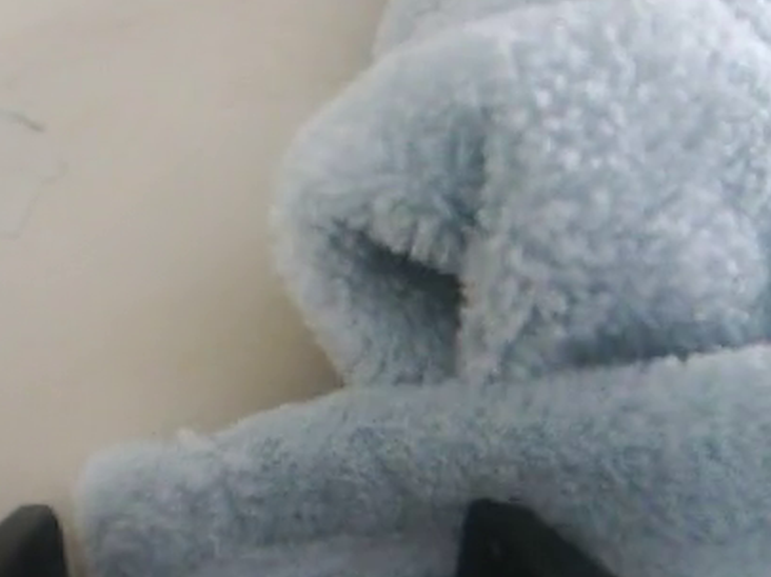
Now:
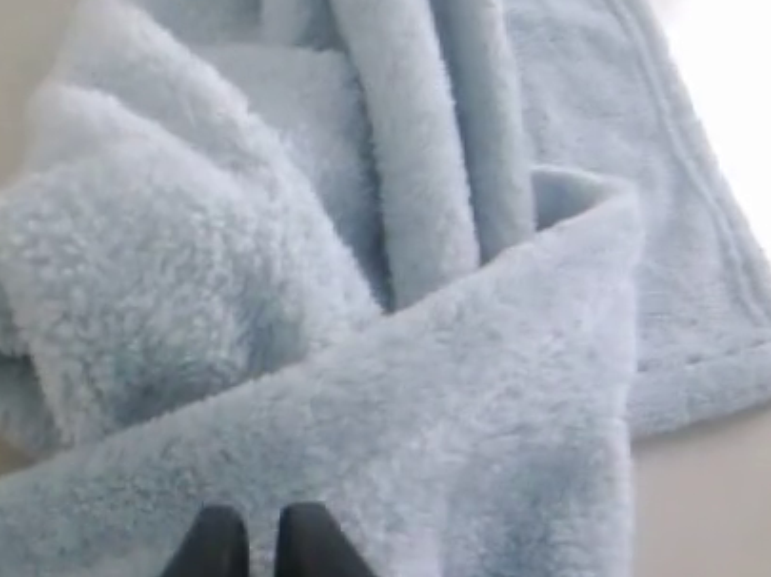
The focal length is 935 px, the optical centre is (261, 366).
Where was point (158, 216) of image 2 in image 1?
[716, 102]
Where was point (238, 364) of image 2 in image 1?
[753, 331]
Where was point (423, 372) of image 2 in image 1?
out of view
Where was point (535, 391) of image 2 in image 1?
out of view
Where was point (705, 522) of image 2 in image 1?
out of view
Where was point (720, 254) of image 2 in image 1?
out of view
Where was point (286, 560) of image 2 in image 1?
on the gripper
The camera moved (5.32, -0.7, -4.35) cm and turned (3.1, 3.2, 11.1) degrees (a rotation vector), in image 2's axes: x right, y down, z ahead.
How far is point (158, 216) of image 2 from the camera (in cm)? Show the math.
Same point in image 1: (716, 102)
Lens distortion: small
With the camera's turn undone = (716, 102) rotated by (-3.1, -3.2, -11.1) degrees = (595, 87)
Disparity in x = 595 - 158 = 437 px
Pixels from centre = 595 - 261 = 334 px
Depth = (focal length * move right - pixels from centre * move ahead) / disparity = (935 * 5.32 - 334 * (-4.35)) / 437 = (4974.2 - (-1452.9)) / 437 = 6427.1 / 437 = 14.7 cm
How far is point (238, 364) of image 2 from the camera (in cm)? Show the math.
Same point in image 1: (753, 331)
Lens distortion: small
With the camera's turn undone = (753, 331) rotated by (-3.1, -3.2, -11.1) degrees = (677, 295)
Disparity in x = 677 - 238 = 439 px
Pixels from centre = 677 - 261 = 416 px
Depth = (focal length * move right - pixels from centre * move ahead) / disparity = (935 * 5.32 - 416 * (-4.35)) / 439 = (4974.2 - (-1809.6)) / 439 = 6783.8 / 439 = 15.5 cm
